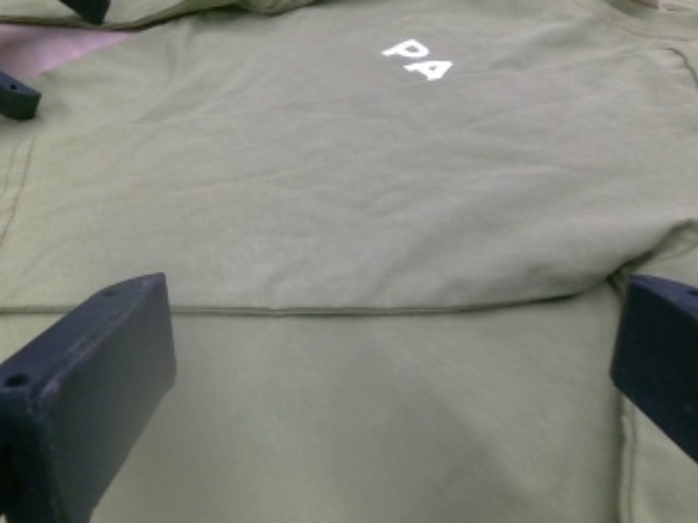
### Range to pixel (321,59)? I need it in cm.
~26.5 cm.

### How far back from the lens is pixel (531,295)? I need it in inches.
~6.6 in.

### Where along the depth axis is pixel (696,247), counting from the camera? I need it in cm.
~16.1 cm.

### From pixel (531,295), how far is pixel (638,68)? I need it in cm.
~16.1 cm.

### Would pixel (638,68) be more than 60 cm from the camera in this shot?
No.

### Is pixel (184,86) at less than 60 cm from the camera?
Yes.

